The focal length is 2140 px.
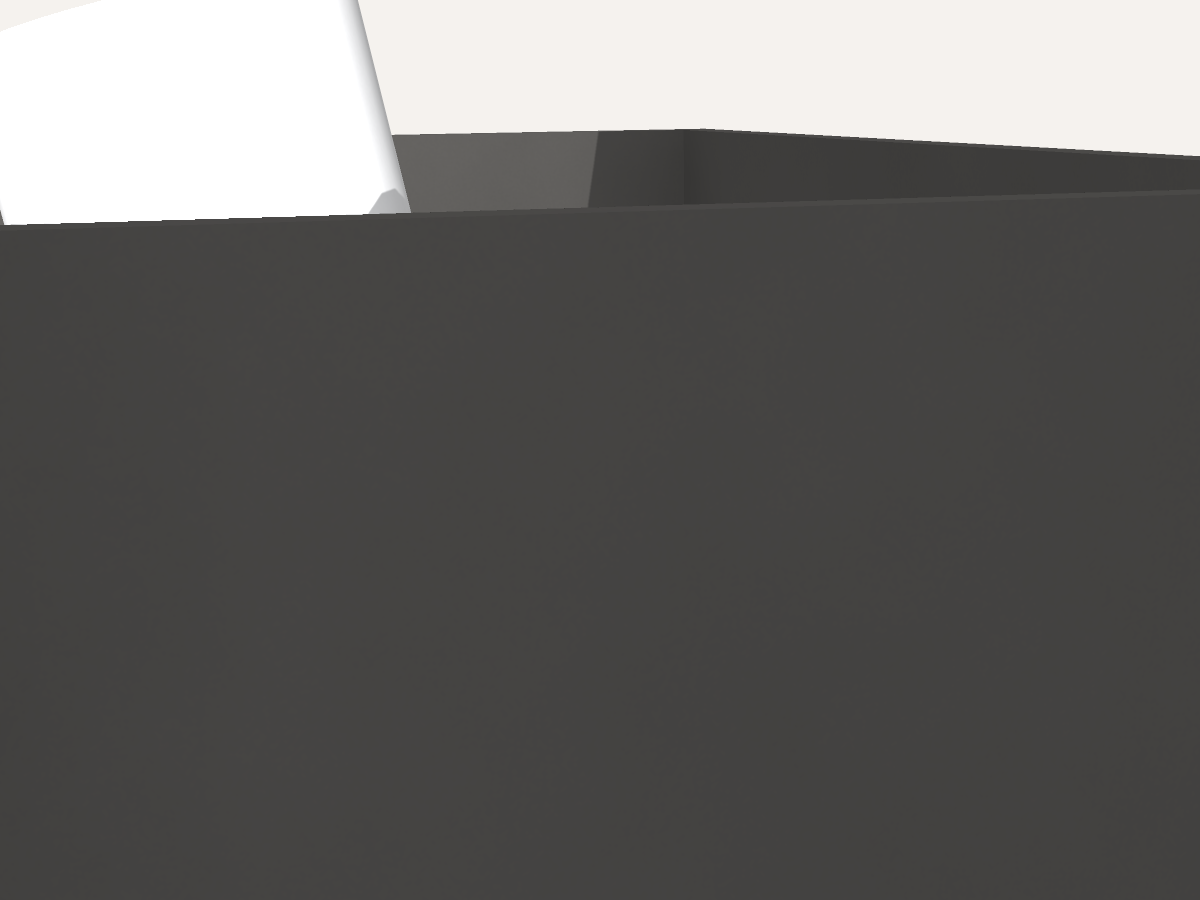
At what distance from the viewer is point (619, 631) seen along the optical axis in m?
0.252

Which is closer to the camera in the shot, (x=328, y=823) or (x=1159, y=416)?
(x=328, y=823)

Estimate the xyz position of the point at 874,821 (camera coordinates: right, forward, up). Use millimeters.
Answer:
(34, 266, -46)

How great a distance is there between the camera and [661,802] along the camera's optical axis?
257 millimetres

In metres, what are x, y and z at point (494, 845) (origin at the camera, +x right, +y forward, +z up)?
(-0.012, 0.252, -0.047)

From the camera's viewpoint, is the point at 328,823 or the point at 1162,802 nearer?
the point at 328,823

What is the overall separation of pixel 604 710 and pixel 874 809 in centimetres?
3.8

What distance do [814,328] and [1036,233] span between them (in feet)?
0.100

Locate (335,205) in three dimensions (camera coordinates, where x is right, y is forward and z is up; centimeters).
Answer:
(-5.6, 45.4, 5.2)

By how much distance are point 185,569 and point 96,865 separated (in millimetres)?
35

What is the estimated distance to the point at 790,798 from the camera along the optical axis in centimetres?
26.2

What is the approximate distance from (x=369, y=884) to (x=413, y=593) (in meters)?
0.035

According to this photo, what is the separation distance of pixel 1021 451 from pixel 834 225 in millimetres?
38

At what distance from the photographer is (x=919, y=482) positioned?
260 millimetres

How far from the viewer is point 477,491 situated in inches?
9.63

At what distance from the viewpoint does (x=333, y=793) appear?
246mm

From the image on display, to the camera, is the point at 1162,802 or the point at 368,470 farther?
the point at 1162,802

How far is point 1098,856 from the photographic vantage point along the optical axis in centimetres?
27.6

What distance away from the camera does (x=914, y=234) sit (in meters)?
0.255

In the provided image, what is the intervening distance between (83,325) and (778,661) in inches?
3.58

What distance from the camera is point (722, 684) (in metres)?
0.257
